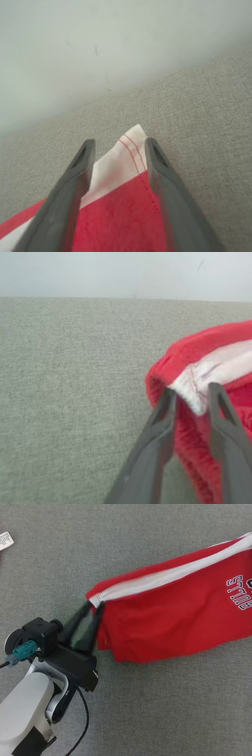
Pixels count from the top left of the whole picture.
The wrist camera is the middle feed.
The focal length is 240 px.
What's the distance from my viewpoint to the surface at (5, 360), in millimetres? Looks like 194 mm.
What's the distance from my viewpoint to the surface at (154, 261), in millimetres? Looks like 422 mm.
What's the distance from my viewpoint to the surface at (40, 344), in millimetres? Looks like 211 mm.
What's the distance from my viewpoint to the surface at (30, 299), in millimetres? Looks like 286 mm.
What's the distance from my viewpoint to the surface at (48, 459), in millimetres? Looks like 136 mm.
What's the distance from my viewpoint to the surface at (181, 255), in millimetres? Looks like 419 mm.
